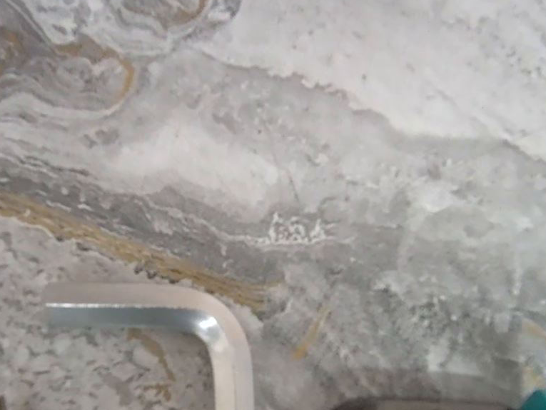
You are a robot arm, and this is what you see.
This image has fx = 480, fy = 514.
The spot at pixel [227, 221] sits 4.0 in from the camera.
The estimated distance from the spot at pixel [39, 121] to the spot at pixel [170, 315] is 1.8 in.
The spot at pixel [321, 291] is at a depth of 4.1 in.
Along the camera's viewing axis, the spot at pixel [457, 352] is 4.2 in out.
